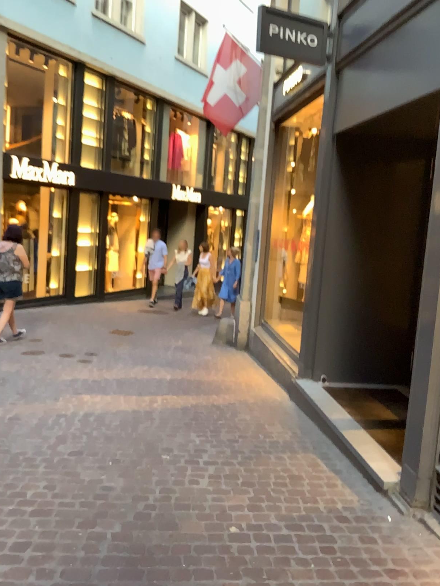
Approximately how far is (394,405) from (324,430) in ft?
2.11

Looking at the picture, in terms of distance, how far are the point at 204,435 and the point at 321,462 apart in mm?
870

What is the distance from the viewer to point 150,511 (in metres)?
2.93

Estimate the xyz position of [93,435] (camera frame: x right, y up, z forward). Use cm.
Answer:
(-87, -99, 406)

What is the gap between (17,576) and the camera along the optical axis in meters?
2.30

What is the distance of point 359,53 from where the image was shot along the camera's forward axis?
445 centimetres

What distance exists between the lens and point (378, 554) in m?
2.61

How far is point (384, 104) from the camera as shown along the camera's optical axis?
13.0ft

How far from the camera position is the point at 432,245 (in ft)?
9.79

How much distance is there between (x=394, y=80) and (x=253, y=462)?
2628 millimetres

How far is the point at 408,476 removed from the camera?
10.6ft

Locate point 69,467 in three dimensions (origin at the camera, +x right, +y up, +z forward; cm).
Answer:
(-88, -103, 344)

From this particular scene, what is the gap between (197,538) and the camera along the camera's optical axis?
267 cm

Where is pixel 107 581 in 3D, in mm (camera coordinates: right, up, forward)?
(-440, -1125, 2305)

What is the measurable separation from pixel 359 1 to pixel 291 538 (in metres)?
3.93

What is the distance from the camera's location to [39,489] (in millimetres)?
3114
